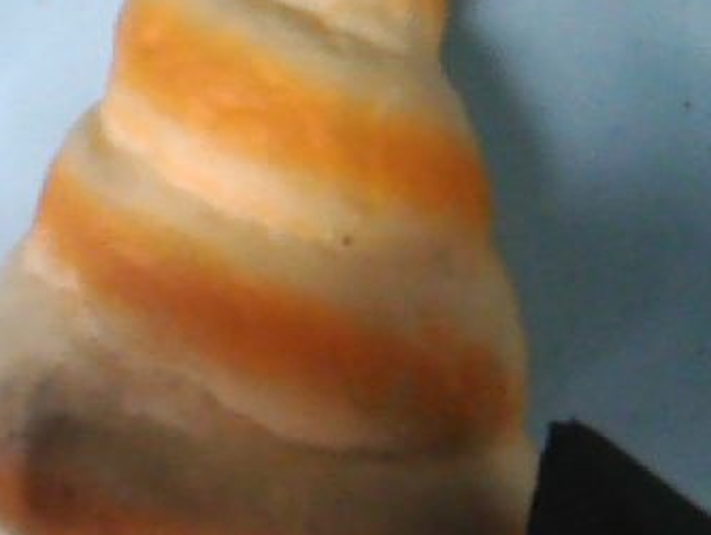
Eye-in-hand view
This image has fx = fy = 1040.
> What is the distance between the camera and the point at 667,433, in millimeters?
Approximately 162mm.
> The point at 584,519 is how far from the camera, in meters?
Approximately 0.105m.
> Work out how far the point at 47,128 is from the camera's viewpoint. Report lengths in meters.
Approximately 0.153m.
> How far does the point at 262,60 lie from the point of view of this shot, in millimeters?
Approximately 121mm.
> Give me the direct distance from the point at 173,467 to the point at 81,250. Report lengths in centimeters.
Approximately 2.8cm.
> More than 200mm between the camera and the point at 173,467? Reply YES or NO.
NO.
